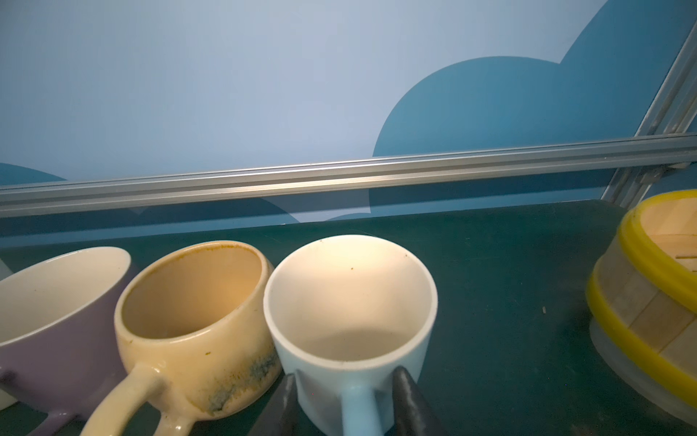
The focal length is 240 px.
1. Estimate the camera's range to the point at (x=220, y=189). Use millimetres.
Looks like 313 millimetres.
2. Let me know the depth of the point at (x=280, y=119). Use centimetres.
The camera is 31.4 centimetres from the point at (x=280, y=119).
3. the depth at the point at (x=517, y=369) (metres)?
It's about 0.182 metres away.
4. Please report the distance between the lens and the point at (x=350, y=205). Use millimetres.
Depth: 363 millimetres.
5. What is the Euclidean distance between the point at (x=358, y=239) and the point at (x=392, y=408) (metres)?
I get 0.075 metres.
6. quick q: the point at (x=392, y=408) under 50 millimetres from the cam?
nope
